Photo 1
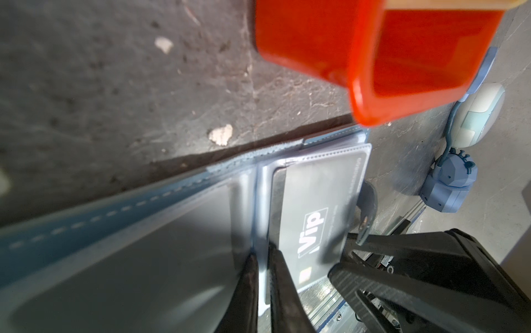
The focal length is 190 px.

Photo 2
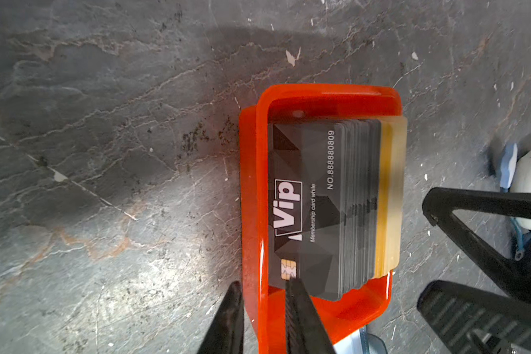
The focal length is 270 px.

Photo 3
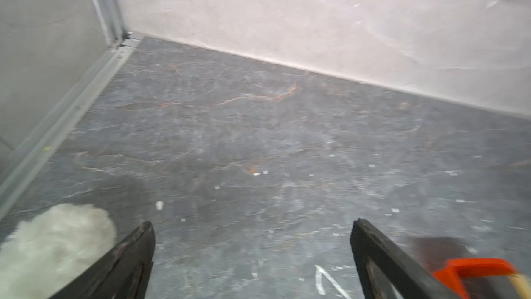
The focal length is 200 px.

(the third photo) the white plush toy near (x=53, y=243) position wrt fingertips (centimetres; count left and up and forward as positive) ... +13.7, -4.4, +2.8
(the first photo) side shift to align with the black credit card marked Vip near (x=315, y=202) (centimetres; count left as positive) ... -2.7
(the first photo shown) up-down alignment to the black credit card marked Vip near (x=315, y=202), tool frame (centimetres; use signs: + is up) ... +2.7
